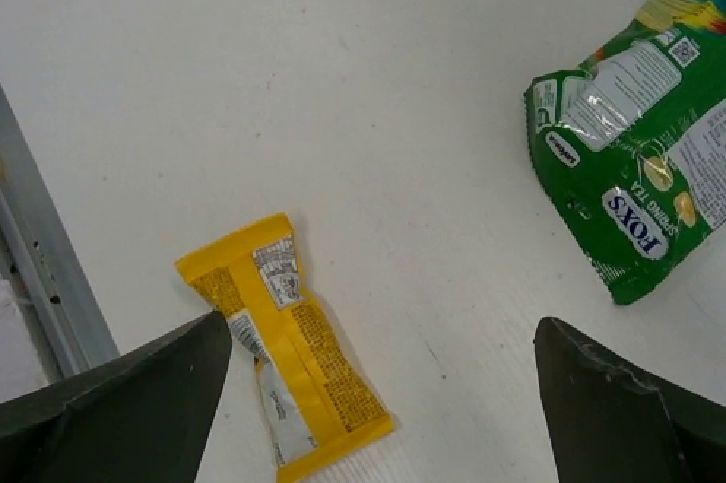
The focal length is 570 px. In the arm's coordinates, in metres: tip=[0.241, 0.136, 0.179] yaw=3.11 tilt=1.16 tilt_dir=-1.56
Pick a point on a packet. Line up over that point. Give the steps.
Packet: pixel (656, 137)
Going straight down, the gripper lands at: (423, 378)
Gap right in the picture ≈ 0.120 m
Gap up in the picture ≈ 0.115 m
Picture right, in the arm's axes = (cos(yaw), sin(yaw)) = (cos(3.11), sin(3.11)) = (-1.000, 0.032)
Picture up, in the arm's axes = (-sin(yaw), cos(yaw)) = (-0.032, -1.000)
Move = gap right * picture right + gap up * picture up = 0.120 * (-1.000, 0.032) + 0.115 * (-0.032, -1.000) = (-0.124, -0.111) m
Target = tip + move = (0.241, 0.136) + (-0.124, -0.111) = (0.117, 0.025) m
Length of the move = sqrt((-0.124)^2 + (-0.111)^2) = 0.166 m
Lined up before moving (within 0.02 m)? 0.166 >= 0.02, so no
